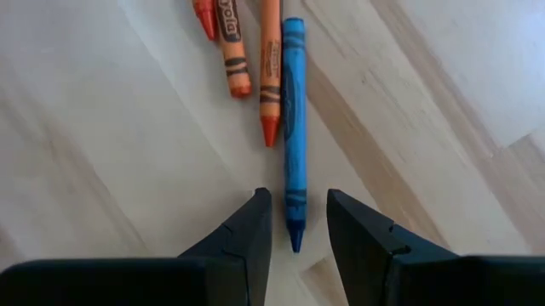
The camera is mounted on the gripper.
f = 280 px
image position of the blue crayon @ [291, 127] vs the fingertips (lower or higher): Higher.
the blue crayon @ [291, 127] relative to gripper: Left: 0.005 meters, up: 0.027 meters and forward: 0.007 meters.
